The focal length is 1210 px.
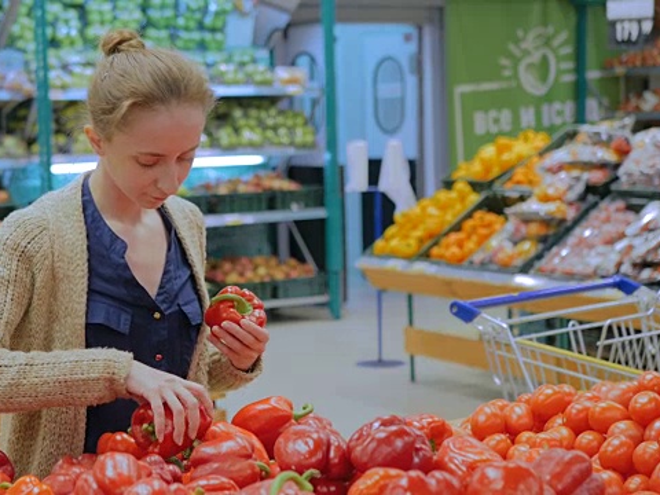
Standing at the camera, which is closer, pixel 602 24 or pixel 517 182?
pixel 517 182

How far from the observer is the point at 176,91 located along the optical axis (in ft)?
6.91

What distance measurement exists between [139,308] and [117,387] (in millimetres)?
307

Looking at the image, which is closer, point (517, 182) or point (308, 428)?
point (308, 428)

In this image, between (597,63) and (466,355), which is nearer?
(466,355)

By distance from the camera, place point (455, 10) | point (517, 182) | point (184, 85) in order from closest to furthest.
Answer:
point (184, 85), point (517, 182), point (455, 10)

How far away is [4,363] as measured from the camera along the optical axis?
207 centimetres

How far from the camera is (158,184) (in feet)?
6.94

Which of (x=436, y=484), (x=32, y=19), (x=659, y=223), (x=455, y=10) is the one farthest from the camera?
(x=455, y=10)

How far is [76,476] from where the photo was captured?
1859mm

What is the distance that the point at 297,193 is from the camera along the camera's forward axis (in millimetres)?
8974

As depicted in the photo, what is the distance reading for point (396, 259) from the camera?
675 centimetres

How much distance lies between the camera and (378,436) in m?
1.76

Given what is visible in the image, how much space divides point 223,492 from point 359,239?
32.2 ft

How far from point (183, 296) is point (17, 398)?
17.1 inches

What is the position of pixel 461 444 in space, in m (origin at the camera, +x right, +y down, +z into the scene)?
(0.21, 0.32, 1.99)

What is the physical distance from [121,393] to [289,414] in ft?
0.94

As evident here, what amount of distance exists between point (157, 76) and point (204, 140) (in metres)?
6.59

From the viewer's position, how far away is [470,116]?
1085 cm

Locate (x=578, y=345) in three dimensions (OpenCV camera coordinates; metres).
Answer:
(1.24, 0.49, 6.05)

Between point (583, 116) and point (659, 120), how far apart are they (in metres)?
0.71

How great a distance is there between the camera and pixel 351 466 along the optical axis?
183 centimetres

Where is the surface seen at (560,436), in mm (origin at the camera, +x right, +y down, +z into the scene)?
(466, 383, 2460)
